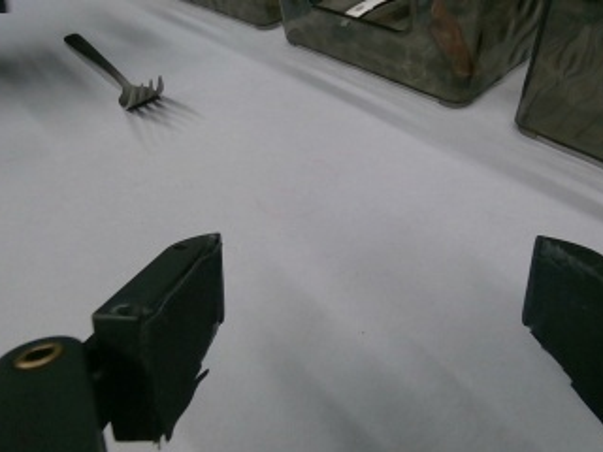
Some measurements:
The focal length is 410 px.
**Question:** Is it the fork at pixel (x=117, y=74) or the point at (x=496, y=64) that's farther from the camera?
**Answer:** fork at pixel (x=117, y=74)

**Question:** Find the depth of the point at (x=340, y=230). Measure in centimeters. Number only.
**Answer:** 16.8

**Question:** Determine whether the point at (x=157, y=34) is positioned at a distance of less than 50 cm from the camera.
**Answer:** yes

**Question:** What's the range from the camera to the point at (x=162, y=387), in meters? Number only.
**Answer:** 0.068

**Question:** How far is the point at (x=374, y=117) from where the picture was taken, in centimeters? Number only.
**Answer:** 21.6

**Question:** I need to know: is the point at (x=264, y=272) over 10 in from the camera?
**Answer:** no

